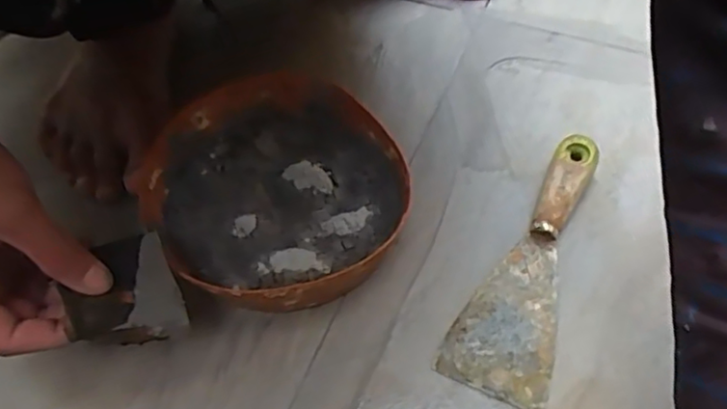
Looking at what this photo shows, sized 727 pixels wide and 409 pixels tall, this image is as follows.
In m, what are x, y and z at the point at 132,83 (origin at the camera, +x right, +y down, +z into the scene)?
(-0.183, -0.096, 0.503)

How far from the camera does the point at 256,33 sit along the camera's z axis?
60.7cm

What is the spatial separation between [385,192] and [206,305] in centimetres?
14.5

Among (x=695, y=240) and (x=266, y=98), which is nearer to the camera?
(x=695, y=240)

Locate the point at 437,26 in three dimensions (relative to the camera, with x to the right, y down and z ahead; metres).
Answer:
(0.069, -0.165, 0.580)

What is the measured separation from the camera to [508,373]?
37.5cm

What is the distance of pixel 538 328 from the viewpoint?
15.31 inches

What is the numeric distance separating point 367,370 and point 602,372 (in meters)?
0.144

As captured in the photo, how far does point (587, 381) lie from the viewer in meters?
0.373

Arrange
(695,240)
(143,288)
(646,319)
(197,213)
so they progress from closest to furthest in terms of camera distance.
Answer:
(695,240)
(143,288)
(646,319)
(197,213)

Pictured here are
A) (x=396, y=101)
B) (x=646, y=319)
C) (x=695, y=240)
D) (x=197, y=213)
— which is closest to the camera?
(x=695, y=240)

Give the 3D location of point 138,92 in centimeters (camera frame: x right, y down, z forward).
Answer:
(-17.7, -8.9, 49.9)

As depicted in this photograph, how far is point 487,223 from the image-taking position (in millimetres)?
444

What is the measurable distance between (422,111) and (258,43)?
183 mm

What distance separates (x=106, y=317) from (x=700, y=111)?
30.4cm

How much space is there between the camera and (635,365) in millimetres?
378

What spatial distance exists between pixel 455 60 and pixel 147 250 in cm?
31.5

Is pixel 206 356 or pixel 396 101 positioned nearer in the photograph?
pixel 206 356

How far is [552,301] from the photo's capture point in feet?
1.306

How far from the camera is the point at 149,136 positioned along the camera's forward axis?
0.484 metres

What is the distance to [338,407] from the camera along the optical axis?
37.2 cm

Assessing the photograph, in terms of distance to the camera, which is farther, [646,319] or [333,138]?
[333,138]
